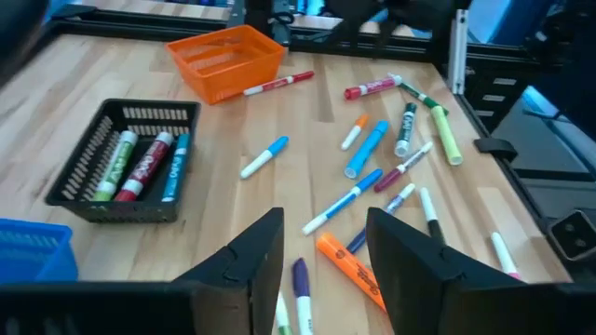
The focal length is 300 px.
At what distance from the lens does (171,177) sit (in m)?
0.317

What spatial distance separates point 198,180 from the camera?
1.171 ft

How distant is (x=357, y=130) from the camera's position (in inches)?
17.12

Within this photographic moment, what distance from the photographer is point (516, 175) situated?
0.416m

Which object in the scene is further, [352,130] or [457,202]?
[352,130]

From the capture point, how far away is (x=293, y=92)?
497 mm

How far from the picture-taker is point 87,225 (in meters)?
0.303

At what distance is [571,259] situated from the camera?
317 millimetres

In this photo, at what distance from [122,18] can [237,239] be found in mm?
684

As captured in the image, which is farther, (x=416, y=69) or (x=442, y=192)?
(x=416, y=69)

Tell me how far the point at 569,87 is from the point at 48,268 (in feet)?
8.923

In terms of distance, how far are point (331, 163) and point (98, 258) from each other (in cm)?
27.4

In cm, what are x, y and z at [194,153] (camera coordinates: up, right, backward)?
(2.2, -13.5, -38.4)

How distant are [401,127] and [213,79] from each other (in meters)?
0.275

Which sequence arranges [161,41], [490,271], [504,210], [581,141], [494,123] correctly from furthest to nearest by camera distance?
[581,141], [494,123], [161,41], [504,210], [490,271]

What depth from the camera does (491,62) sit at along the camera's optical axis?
61.5 centimetres

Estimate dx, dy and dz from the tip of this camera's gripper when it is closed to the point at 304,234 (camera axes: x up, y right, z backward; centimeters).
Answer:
(-4.9, -0.6, -21.2)

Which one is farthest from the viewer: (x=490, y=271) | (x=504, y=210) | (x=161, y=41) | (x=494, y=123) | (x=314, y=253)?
(x=494, y=123)

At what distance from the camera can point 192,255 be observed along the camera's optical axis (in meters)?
0.294

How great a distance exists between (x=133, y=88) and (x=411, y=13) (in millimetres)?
408

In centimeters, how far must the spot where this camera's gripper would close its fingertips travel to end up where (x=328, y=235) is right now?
20.2

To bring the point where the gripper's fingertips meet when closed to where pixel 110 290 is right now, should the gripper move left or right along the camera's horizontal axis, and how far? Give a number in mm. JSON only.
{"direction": "left", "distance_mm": 32}

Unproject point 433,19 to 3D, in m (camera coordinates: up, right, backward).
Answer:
(0.178, 0.156, -0.350)

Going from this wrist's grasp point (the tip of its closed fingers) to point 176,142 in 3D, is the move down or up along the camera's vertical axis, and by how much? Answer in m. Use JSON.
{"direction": "up", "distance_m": 0.054}

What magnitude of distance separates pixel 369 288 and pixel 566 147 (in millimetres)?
2246

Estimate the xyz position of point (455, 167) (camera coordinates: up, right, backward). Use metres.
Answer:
(0.004, 0.215, -0.414)

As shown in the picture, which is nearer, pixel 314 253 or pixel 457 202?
pixel 314 253
